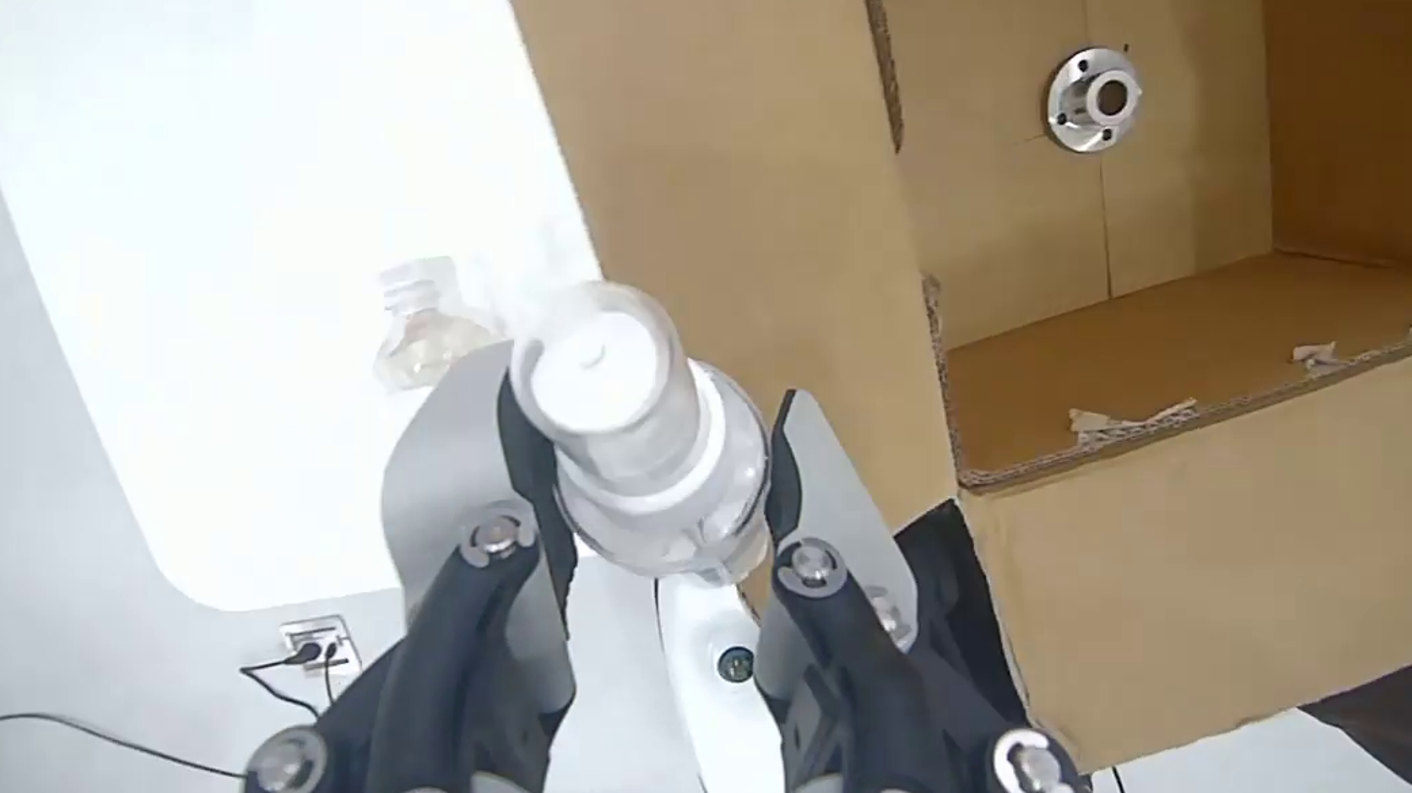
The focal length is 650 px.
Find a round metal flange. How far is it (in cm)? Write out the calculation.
Position in the image: (1095, 91)
Opposite edges: (1078, 150), (1107, 48)
Apparent size = √((1107 − 1078)² + (150 − 48)²) = 106 px
Real size ≈ 5.5 cm
Depth = focal length × real size / apparent size = 650 × 5.5 / 106 = 33.7 cm
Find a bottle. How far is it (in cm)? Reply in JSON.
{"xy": [432, 330], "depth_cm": 36.2}
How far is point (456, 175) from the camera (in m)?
0.368
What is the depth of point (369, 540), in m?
0.436
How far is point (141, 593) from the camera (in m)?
1.114
